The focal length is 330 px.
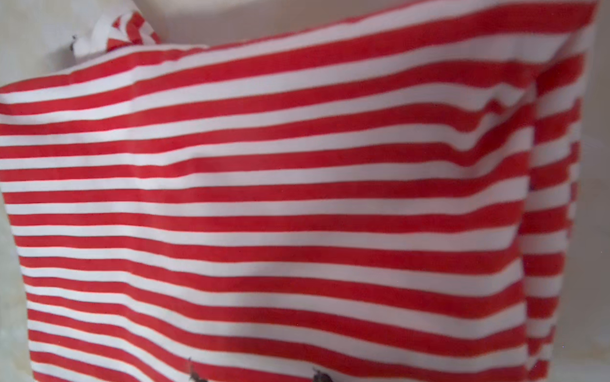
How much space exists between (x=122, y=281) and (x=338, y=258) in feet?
0.308

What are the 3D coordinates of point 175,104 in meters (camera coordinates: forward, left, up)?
(0.109, 0.045, 0.028)

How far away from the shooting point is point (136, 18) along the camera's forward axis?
12.1 cm

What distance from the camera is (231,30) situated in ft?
0.396

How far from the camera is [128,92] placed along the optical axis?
0.113 m

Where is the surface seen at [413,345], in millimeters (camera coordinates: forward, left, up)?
(96, -30, -41)

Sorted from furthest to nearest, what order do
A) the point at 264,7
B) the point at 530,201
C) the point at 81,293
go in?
the point at 81,293 > the point at 264,7 > the point at 530,201

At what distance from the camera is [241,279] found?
0.361ft

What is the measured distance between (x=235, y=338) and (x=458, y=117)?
9.3cm

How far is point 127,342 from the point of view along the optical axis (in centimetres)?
13.2

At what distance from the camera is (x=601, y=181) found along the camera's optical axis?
93 millimetres

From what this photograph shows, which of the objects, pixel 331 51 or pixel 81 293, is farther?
pixel 81 293

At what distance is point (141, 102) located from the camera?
0.113m

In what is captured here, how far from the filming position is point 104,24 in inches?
4.78

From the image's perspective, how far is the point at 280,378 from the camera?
0.105 meters

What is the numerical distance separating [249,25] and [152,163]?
0.059 m

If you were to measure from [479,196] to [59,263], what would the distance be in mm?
169

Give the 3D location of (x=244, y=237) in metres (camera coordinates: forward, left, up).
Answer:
(0.109, 0.021, -0.015)

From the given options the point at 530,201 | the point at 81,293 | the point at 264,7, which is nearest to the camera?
the point at 530,201

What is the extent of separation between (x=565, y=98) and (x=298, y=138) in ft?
0.213

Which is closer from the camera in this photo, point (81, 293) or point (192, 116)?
point (192, 116)

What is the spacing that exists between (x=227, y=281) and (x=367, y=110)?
0.069m
